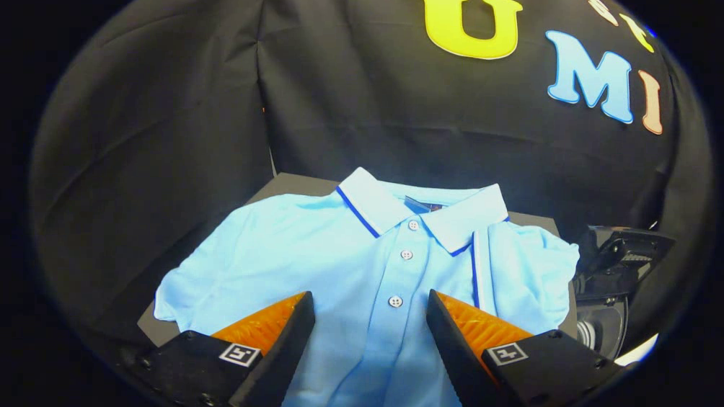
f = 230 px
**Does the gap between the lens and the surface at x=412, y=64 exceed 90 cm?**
Nope.

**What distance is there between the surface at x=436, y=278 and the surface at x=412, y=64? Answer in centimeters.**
64 cm.

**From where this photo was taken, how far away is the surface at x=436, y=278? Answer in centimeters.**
16 cm.

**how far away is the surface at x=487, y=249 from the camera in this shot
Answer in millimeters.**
164 mm.

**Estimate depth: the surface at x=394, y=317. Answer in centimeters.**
13 cm.

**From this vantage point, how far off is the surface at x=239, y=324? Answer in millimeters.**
92 mm.

